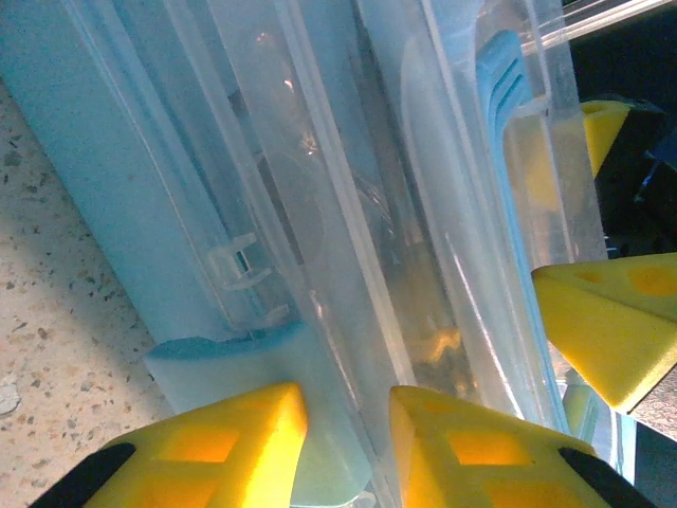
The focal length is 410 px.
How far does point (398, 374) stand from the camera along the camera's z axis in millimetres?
93

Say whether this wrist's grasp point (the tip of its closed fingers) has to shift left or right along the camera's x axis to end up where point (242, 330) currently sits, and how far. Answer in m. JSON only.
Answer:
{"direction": "left", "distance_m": 0.024}

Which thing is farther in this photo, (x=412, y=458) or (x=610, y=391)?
(x=610, y=391)

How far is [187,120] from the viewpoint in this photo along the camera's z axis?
8.8 cm

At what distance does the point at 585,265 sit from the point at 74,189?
0.515 feet

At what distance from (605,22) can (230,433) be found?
79.4 cm

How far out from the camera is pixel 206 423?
0.233 feet

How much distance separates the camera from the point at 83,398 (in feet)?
0.435

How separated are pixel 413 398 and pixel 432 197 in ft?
0.131

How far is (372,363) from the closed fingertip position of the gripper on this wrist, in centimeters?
1.1

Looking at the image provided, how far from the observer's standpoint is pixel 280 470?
0.077 metres

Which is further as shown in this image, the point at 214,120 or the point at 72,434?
the point at 72,434

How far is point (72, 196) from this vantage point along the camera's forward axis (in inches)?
5.23

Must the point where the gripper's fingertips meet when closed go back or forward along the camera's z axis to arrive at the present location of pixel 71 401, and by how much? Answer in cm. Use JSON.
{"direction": "forward", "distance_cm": 3.7}

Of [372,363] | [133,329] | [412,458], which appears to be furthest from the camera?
[133,329]

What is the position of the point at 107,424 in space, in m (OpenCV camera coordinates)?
(-0.078, 0.058, 0.137)

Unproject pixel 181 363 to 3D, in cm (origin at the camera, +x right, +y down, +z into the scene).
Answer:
(-3.8, 2.7, 9.9)

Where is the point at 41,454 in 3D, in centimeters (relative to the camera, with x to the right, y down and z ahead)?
(-9.0, 6.1, 12.3)

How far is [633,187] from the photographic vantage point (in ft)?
0.650

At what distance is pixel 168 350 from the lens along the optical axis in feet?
0.344

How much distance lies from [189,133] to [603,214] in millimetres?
207

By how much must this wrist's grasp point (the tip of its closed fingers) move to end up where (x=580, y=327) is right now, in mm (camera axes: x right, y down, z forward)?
(64, -14, 17)

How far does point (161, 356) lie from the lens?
0.342ft

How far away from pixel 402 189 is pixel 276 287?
0.034 meters

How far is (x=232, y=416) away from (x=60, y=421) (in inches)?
3.56

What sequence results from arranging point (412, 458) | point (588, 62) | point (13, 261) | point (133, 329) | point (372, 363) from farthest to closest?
point (588, 62)
point (133, 329)
point (13, 261)
point (372, 363)
point (412, 458)

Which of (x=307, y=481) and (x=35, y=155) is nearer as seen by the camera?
(x=307, y=481)
